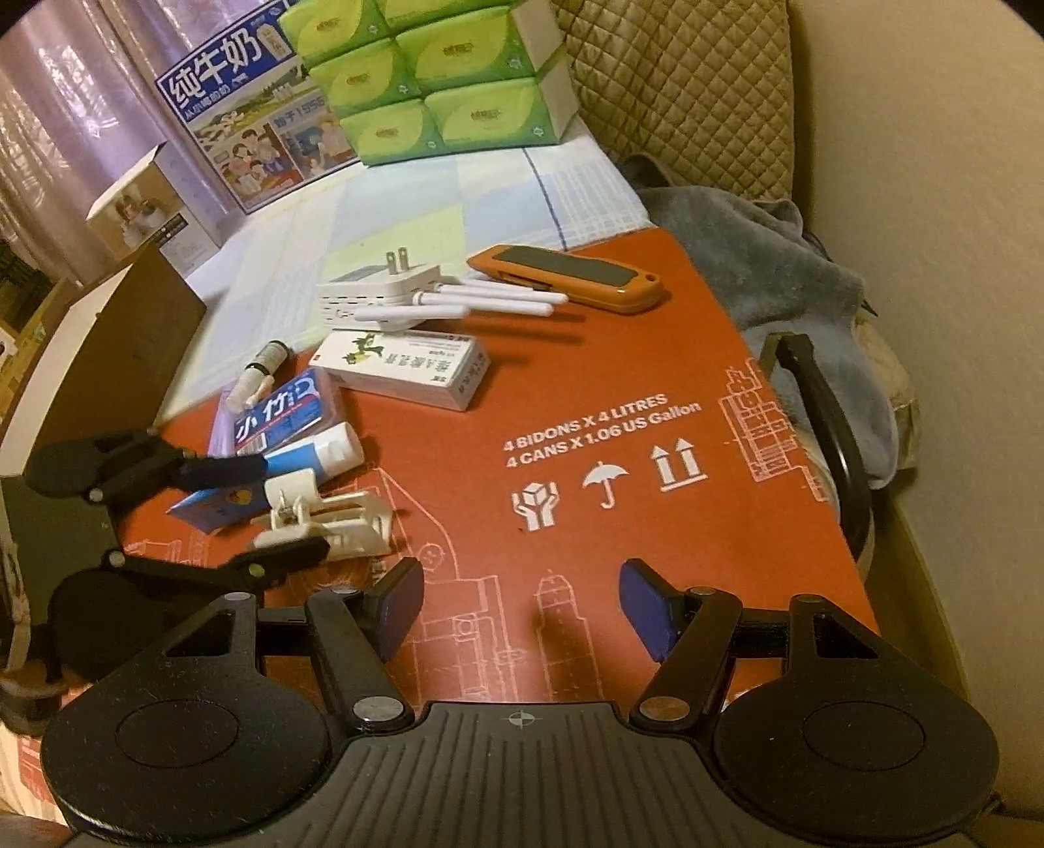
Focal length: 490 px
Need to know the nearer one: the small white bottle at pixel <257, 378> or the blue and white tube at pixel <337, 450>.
The blue and white tube
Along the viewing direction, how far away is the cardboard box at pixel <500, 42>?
Around 327 millimeters
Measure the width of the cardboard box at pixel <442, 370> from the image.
Around 43 millimeters
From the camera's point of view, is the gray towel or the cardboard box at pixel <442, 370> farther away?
The gray towel
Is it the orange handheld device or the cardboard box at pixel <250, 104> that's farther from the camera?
The cardboard box
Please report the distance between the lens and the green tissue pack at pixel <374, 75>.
Around 388 millimeters
